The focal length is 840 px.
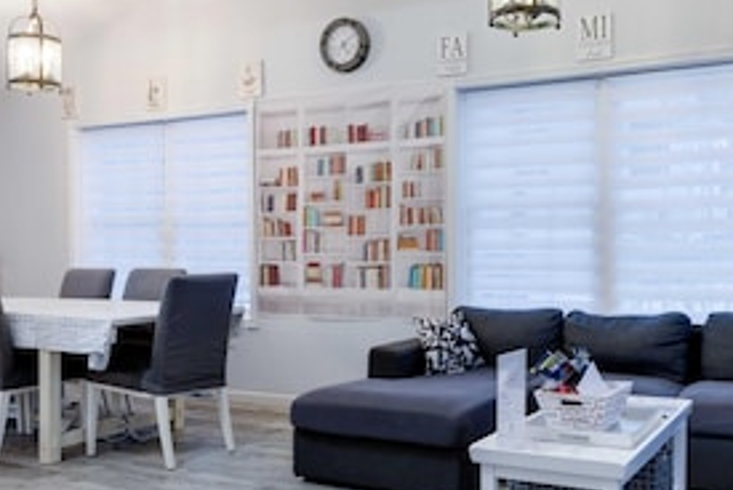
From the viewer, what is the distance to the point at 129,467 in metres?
4.29

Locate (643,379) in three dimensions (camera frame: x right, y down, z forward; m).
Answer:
(1.39, 0.67, 4.13)

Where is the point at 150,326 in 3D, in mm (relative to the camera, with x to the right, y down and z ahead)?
(-1251, 477, 4953)

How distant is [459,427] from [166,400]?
5.42 feet

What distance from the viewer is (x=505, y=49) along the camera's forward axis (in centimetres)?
499

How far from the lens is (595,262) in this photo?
15.7 feet

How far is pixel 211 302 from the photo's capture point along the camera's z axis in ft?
14.6

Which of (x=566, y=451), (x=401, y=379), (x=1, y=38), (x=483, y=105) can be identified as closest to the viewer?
(x=566, y=451)

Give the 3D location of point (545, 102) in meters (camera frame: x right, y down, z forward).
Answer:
(1.06, -0.84, 4.95)

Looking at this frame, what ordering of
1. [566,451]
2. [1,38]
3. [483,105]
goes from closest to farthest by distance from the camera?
[566,451] < [483,105] < [1,38]

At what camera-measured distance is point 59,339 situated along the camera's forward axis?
168 inches

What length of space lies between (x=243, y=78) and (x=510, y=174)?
2077mm

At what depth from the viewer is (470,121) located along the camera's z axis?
5.20 metres

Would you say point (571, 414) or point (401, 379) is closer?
point (571, 414)

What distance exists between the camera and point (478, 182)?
517 cm

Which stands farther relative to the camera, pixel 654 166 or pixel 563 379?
pixel 654 166

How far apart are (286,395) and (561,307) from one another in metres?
2.02

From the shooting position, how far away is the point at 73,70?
681cm

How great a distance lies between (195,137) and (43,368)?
2.41 m

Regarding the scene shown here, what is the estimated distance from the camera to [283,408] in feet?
18.8

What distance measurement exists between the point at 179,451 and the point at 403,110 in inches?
96.5

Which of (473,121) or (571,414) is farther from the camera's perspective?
(473,121)

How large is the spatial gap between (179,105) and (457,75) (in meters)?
2.24
